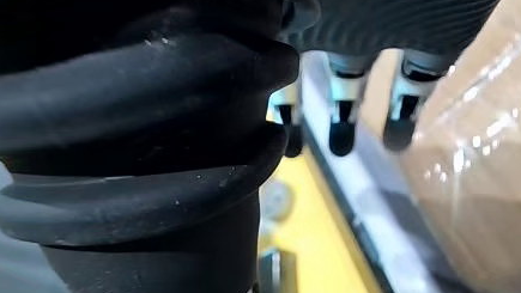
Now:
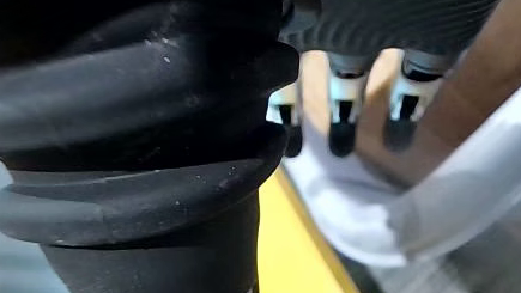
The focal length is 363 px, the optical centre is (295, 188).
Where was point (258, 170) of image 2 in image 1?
on the gripper
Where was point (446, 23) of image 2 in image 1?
on the gripper
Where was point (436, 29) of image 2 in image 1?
on the gripper
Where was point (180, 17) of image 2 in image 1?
on the gripper
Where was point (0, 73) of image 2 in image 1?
on the gripper
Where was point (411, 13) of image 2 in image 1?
on the gripper
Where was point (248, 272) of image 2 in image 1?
on the gripper
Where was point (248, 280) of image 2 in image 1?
on the gripper
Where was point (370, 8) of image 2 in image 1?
on the gripper
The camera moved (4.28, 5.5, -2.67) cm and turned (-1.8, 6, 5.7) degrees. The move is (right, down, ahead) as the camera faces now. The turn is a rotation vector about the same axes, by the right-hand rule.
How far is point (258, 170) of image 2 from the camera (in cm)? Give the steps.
Match in image 1: it moves with the camera, so can't triangulate
Estimated depth ≈ 6.6 cm
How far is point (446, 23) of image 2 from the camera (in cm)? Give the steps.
Match in image 1: it moves with the camera, so can't triangulate
Estimated depth ≈ 9.3 cm
